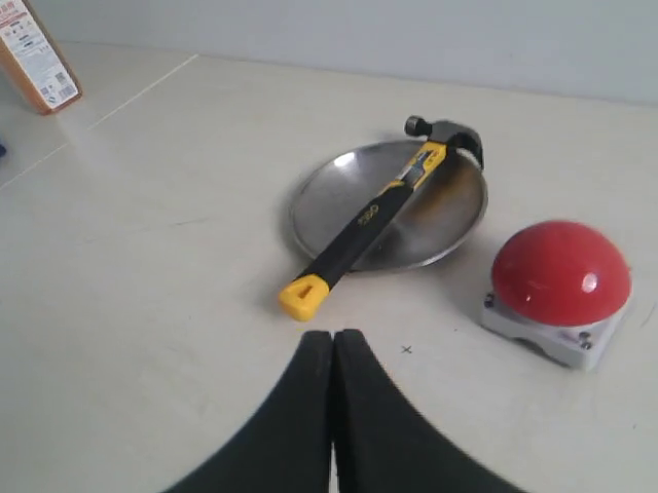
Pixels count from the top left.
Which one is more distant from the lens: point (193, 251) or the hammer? Point (193, 251).
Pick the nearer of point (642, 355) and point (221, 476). Point (221, 476).
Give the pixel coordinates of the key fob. There isn't a key fob in this view.
